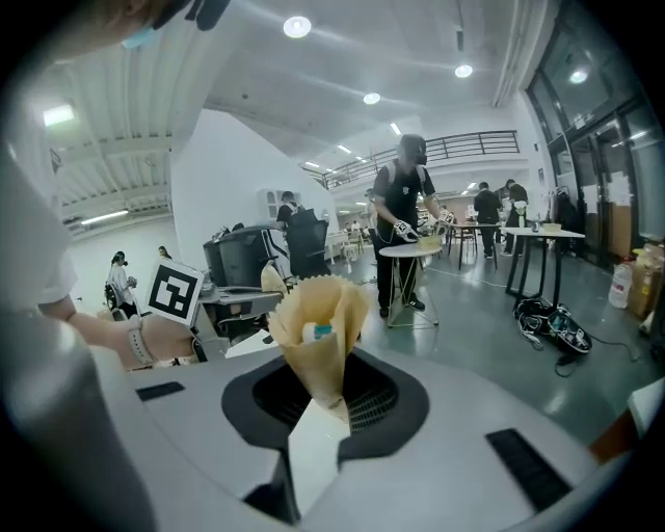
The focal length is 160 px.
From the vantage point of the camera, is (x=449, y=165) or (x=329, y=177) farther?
(x=329, y=177)

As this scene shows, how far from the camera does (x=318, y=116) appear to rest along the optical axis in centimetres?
482.9

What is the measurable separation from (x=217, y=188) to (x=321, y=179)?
19.726ft

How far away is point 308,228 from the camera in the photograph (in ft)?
5.362

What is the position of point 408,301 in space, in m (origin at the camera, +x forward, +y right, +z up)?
(1.584, 0.850, -0.417)

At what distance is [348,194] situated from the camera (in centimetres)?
664.1

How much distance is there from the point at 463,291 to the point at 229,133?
453.9 centimetres

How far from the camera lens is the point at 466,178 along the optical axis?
3.868 m

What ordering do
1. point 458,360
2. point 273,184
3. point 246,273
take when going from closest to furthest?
1. point 458,360
2. point 246,273
3. point 273,184

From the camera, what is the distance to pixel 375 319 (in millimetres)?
1494

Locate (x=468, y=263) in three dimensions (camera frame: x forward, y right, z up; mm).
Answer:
(2522, 2703, 2)

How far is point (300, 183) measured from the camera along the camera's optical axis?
372.0 cm

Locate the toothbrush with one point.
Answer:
(311, 333)

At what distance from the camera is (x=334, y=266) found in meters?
3.998

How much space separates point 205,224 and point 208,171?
901 millimetres

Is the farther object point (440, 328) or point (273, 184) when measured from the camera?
point (273, 184)

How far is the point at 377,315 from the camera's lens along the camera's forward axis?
5.128 feet

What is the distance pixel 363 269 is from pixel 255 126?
6.863 meters
